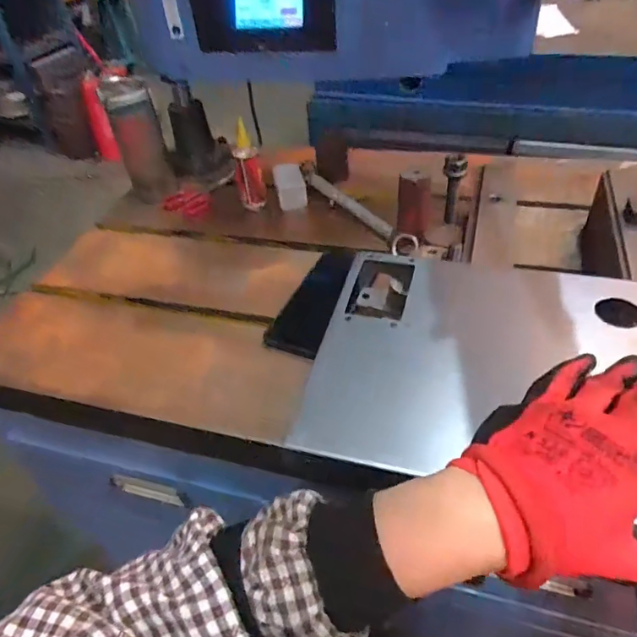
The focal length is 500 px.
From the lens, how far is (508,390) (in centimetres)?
31.4

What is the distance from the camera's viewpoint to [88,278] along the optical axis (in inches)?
28.63

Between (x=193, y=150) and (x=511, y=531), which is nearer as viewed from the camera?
(x=511, y=531)

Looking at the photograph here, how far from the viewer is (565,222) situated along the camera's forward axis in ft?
2.20

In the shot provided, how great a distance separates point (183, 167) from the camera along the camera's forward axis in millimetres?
901

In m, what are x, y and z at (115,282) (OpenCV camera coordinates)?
(-0.320, -0.057, 0.788)

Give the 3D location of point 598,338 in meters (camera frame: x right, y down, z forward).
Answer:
(0.195, 0.014, 0.348)

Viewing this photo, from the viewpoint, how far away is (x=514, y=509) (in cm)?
22.9

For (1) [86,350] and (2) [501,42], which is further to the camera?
(2) [501,42]

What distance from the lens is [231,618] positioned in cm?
23.2

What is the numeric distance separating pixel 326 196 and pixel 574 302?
44.6 centimetres

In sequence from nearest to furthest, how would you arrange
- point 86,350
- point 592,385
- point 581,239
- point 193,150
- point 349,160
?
point 592,385 → point 86,350 → point 581,239 → point 349,160 → point 193,150

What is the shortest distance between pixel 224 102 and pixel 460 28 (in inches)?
18.11

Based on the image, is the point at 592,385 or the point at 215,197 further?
the point at 215,197

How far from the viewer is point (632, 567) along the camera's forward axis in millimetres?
234

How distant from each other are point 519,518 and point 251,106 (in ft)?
3.08

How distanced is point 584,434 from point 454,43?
589 mm

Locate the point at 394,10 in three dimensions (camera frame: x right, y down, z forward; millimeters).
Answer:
(98, -396, 644)

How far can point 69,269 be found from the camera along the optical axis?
682mm

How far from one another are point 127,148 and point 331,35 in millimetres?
376

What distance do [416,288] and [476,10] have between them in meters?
0.44

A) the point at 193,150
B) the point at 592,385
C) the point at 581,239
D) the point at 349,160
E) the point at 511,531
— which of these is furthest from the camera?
the point at 193,150

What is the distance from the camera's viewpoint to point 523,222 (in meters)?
0.67
